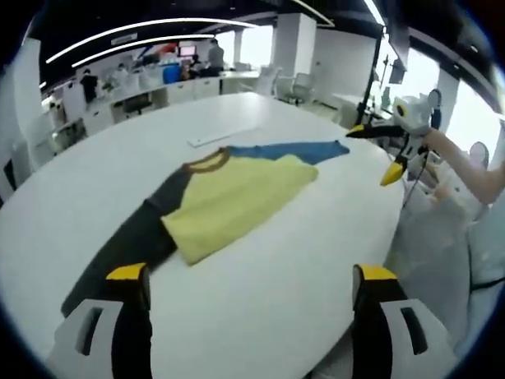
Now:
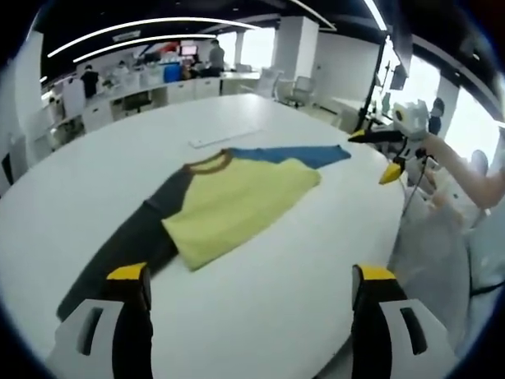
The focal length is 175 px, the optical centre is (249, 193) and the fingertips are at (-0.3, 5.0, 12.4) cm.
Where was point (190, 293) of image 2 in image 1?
[188, 286]
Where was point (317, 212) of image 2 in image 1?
[314, 207]
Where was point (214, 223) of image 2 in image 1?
[211, 219]
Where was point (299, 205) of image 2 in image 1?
[297, 200]
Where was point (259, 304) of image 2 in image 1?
[256, 298]
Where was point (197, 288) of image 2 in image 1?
[195, 283]
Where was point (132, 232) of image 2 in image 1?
[133, 229]
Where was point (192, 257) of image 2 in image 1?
[190, 252]
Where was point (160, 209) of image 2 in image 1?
[160, 207]
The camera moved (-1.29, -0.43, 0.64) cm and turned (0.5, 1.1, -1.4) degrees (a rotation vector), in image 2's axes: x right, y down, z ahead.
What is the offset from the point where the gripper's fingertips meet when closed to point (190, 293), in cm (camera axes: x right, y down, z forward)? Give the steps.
Same point in image 1: (188, 286)
Lens distortion: too large to triangulate
Depth ≈ 20.8 cm
Right of the camera ≈ -8.3 cm
Down from the camera ≈ 14.1 cm
From the fingertips = (right, down, depth) - fingertips = (-8.3, 14.1, 20.8) - (-0.3, 5.0, 12.4) = (-8.0, 9.1, 8.4) cm
Would the fingertips close on that exact spot? no
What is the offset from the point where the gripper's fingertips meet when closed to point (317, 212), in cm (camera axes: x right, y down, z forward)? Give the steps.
Same point in image 1: (314, 207)
Lens distortion: small
Corrected for the turn = (314, 207) rotated by (-0.5, -1.1, 1.4) degrees = (310, 210)
Parallax in x = 310 - 317 = -7 px, too small to triangulate
Depth ≈ 34.7 cm
Right of the camera ≈ 14.2 cm
Down from the camera ≈ 4.0 cm
From the fingertips = (right, down, depth) - fingertips = (14.2, 4.0, 34.7) - (-0.3, 5.0, 12.4) = (14.5, -1.0, 22.3) cm
Would the fingertips close on that exact spot? no
